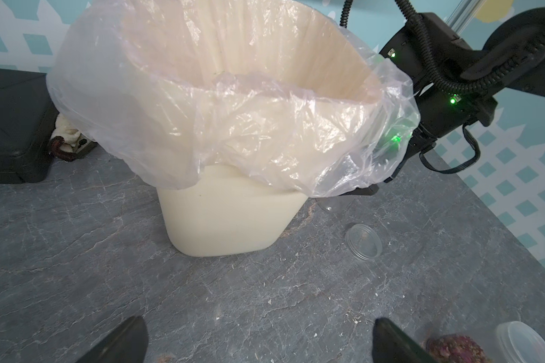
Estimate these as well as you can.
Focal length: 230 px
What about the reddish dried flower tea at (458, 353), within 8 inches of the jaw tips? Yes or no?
no
